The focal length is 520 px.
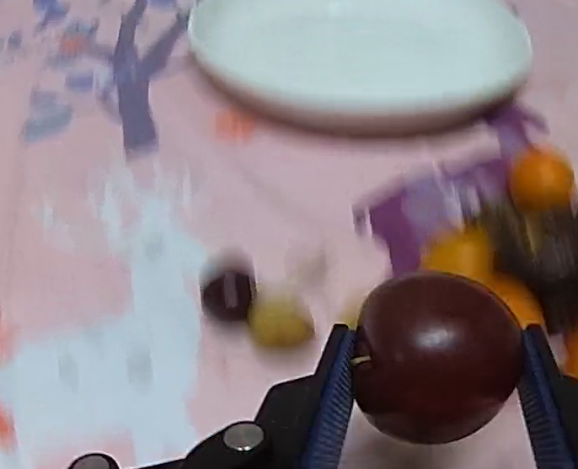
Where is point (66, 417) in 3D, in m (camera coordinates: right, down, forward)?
(-0.101, 0.076, 0.200)

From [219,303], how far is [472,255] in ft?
0.359

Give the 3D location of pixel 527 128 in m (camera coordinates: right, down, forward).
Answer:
(0.156, -0.072, 0.314)

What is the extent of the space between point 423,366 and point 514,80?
0.260 m

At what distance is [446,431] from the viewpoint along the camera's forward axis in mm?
106

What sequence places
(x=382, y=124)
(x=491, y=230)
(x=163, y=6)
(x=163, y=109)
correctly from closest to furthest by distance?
(x=491, y=230), (x=382, y=124), (x=163, y=109), (x=163, y=6)

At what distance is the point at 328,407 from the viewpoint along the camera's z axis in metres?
0.090

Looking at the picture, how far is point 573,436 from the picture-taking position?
0.067 metres

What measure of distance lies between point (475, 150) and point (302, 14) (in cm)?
20.5

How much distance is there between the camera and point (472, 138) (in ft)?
1.006

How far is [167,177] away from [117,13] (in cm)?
24.2

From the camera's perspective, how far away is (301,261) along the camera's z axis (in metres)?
0.251

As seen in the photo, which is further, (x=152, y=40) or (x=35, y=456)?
(x=152, y=40)

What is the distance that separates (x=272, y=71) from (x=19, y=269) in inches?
8.36

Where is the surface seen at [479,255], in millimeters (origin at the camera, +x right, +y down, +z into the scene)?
(81, 9, 210)

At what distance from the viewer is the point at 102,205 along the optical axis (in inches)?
11.03

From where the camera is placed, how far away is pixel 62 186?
0.291 m

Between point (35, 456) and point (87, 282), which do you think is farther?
point (87, 282)

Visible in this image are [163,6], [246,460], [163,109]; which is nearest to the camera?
[246,460]

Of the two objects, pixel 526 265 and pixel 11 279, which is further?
pixel 11 279

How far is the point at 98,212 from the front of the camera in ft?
0.911

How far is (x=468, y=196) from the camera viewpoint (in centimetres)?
27.6

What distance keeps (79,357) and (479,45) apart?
0.359m
